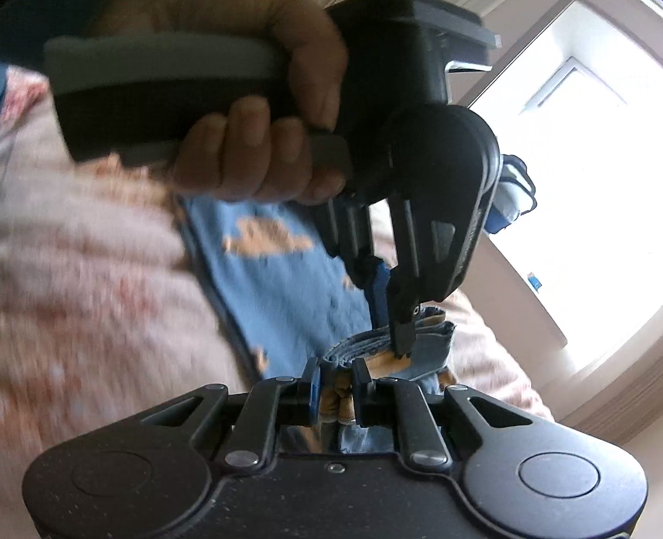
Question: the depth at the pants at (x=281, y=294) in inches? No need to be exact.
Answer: roughly 9 inches

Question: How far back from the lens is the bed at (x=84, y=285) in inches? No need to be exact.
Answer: roughly 5 inches

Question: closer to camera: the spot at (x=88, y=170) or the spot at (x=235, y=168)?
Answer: the spot at (x=235, y=168)

